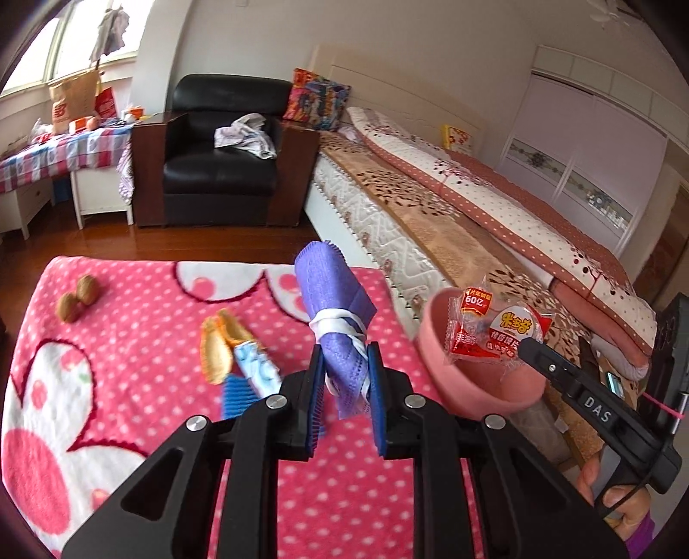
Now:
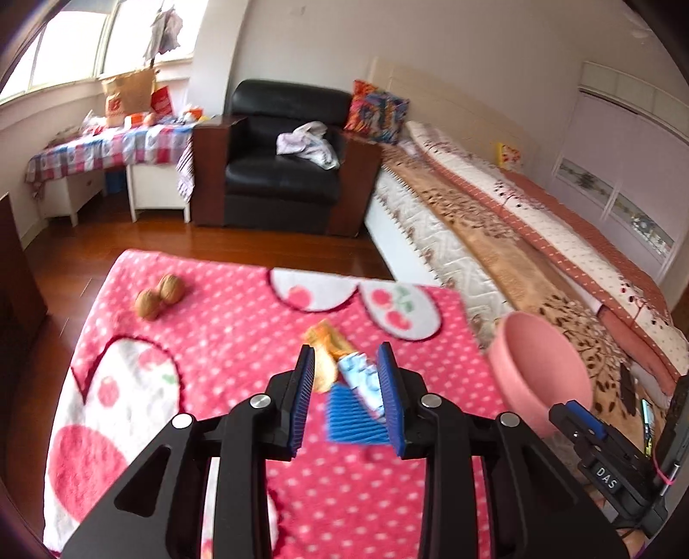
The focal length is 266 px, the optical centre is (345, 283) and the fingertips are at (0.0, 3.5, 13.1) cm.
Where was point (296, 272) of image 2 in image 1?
[202, 263]
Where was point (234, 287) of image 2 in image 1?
[143, 283]
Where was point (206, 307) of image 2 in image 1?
[117, 305]
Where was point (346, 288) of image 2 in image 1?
[252, 275]
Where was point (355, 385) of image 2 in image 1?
[250, 376]
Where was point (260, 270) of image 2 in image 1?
[168, 264]
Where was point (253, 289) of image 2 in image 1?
[160, 283]
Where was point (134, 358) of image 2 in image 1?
[57, 360]
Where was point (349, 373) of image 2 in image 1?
[243, 363]
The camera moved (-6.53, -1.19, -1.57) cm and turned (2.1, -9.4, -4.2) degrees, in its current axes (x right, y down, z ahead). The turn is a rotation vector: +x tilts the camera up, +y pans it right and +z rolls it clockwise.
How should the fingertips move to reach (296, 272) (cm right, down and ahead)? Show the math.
Same point in image 1: (202, 263)
Lens distortion: too large to triangulate
Estimated depth ≈ 35.3 cm
Right of the camera = (x − centre x) × depth / focal length = (296 − 345) × 35.3 / 266 = -6.5 cm
Down from the camera = (y − centre y) × depth / focal length = (272 − 283) × 35.3 / 266 = -1.5 cm
From the fingertips = (right, down, depth) − fingertips = (-6.5, -1.5, 35.3) − (0.0, 3.5, 13.1) = (-6.5, -5.0, 22.2) cm
Would closing now pinch that exact spot? no
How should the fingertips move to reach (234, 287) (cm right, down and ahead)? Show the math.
Same point in image 1: (143, 283)
Lens distortion: too large to triangulate
Estimated depth ≈ 31.2 cm
Right of the camera ≈ -13.8 cm
Down from the camera ≈ 0.5 cm
From the fingertips = (right, down, depth) − fingertips = (-13.8, 0.5, 31.2) − (0.0, 3.5, 13.1) = (-13.8, -3.0, 18.1) cm
Would closing now pinch that exact spot? no
